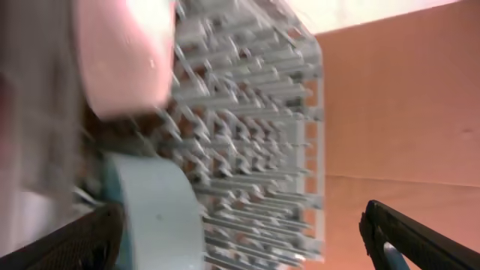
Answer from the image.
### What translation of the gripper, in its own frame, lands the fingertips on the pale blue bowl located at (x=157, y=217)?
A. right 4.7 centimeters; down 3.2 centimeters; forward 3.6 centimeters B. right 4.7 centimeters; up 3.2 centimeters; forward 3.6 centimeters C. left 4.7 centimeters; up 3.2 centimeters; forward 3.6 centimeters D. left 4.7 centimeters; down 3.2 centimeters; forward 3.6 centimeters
D

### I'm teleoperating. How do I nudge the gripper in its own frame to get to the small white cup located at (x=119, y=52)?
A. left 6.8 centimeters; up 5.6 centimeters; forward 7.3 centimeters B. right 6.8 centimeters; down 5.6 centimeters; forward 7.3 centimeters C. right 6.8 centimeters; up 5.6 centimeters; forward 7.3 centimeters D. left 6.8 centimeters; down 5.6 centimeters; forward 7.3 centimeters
A

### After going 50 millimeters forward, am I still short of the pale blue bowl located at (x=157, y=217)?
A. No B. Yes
A

